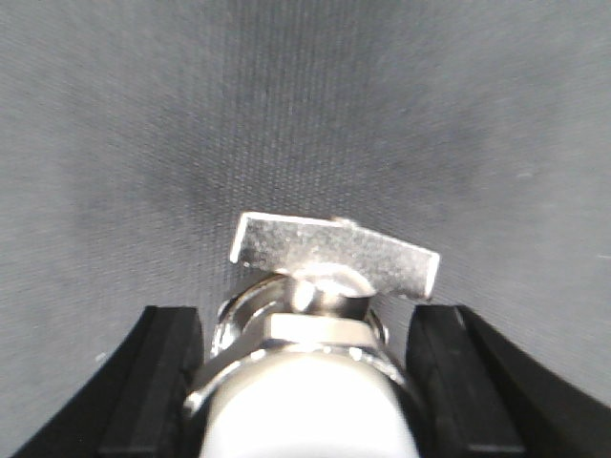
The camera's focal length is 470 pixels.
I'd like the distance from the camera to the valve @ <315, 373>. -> 85 millimetres
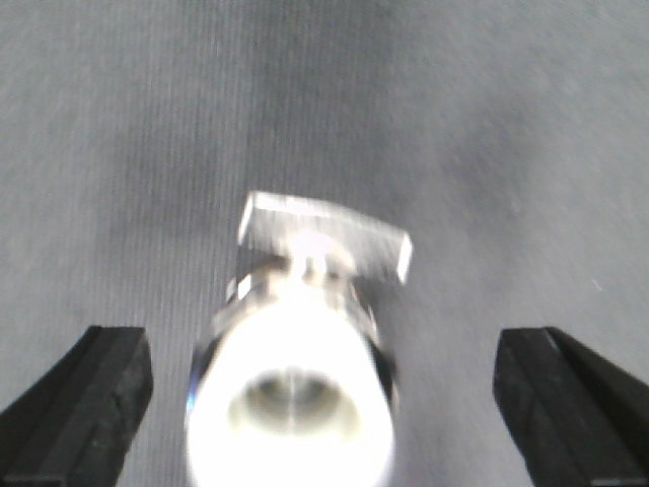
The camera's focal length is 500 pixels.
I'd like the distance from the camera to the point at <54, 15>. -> 188 millimetres
